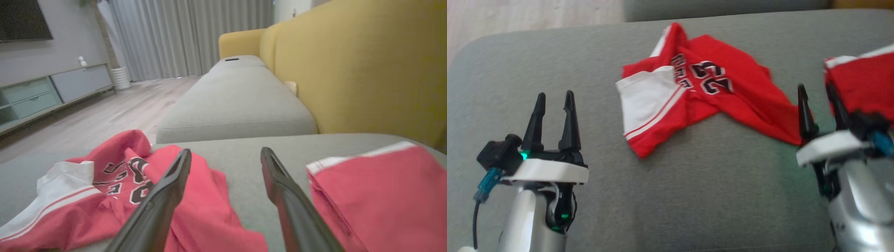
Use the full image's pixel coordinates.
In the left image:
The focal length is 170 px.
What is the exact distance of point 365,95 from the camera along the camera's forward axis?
16.47 inches

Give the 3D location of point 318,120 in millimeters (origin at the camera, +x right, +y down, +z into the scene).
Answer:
(319, -66, 579)

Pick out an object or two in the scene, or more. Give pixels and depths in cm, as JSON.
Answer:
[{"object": "garment", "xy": [122, 154], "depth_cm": 31.6}]

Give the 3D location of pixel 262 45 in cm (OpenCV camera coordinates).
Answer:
(47.2, -115.1, 207.8)

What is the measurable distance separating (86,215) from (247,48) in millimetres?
2770

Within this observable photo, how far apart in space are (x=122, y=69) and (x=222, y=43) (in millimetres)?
1832

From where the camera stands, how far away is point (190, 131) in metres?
0.571

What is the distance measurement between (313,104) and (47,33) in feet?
10.173

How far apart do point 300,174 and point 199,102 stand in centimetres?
51.5

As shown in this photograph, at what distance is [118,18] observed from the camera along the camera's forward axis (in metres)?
3.246

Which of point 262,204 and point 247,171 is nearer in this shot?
point 262,204

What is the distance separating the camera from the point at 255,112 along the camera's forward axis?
57.6 centimetres

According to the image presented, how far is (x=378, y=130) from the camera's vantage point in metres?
0.444

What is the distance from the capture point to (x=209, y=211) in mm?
170

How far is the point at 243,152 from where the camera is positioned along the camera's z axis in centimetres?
33.2

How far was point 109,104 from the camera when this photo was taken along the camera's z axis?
90.69 inches

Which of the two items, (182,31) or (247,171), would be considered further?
(182,31)

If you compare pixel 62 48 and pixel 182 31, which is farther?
pixel 182 31
